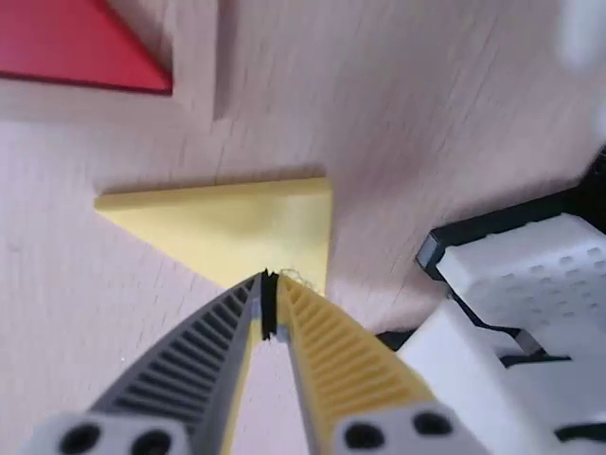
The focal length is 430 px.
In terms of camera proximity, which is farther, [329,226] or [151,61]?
[329,226]

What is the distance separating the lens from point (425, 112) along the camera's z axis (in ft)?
0.442

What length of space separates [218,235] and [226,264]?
0.013 meters

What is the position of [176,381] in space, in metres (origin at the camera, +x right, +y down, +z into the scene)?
(-0.023, 0.031, 0.085)

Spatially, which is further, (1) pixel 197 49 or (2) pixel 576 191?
(2) pixel 576 191

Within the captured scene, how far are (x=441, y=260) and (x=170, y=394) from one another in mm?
112

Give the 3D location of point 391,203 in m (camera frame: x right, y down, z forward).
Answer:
(0.035, -0.007, 0.150)

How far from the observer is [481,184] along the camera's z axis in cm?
15.4

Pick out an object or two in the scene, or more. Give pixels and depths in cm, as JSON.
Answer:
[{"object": "large yellow triangle", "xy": [242, 223], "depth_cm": 14.0}]

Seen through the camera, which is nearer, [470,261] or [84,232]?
[84,232]

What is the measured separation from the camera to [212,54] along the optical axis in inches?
4.37

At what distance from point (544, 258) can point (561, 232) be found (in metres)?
0.013

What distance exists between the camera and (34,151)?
0.379 ft

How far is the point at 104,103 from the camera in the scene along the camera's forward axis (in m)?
0.113

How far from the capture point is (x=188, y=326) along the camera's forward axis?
0.100 meters

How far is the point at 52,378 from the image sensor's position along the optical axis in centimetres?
16.0

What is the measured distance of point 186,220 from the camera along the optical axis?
13.4 centimetres
